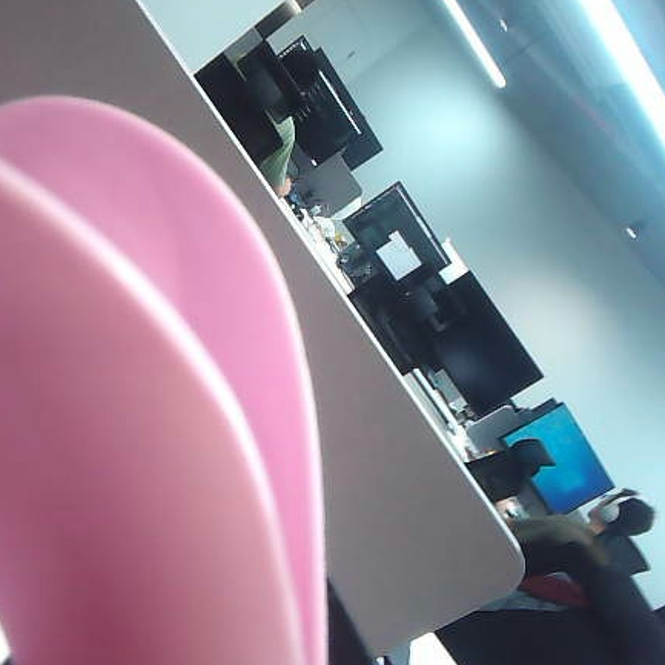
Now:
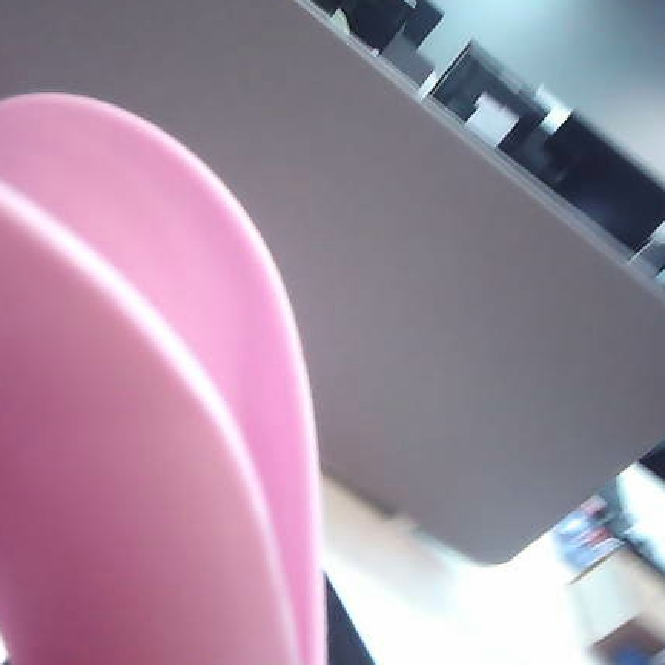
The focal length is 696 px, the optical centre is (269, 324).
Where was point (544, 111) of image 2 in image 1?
[444, 263]
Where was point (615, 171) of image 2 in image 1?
[490, 335]
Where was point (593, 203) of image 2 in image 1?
[465, 357]
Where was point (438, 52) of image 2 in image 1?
[368, 181]
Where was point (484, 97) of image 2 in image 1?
[396, 235]
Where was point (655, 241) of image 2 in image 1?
[512, 404]
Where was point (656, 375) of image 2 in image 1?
[457, 559]
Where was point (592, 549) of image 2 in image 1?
out of view
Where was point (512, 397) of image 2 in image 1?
[330, 545]
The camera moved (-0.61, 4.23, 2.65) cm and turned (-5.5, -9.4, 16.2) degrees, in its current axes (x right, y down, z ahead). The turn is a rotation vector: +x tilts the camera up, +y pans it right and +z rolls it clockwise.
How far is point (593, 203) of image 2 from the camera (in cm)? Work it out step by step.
In image 1: (465, 357)
Lens distortion: small
With the camera's turn undone = (465, 357) rotated by (5.5, 9.4, -16.2) degrees = (587, 214)
Disparity in y = 214 - 203 = 11 px
Pixels from centre = 214 - 324 = -110 px
Depth = (focal length * move down - pixels from centre * move ahead) / disparity = (696 * 4.23 - (-110) * 2.65) / 11 = (2944.08 - (-291.5)) / 11 = 3235.58 / 11 = 294.1 cm
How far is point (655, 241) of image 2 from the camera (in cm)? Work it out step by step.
In image 1: (512, 404)
Lens distortion: small
With the camera's turn undone = (512, 404) rotated by (5.5, 9.4, -16.2) degrees = (652, 248)
Disparity in y = 248 - 241 = 7 px, too small to triangulate
Depth by eye ~ 329.2 cm
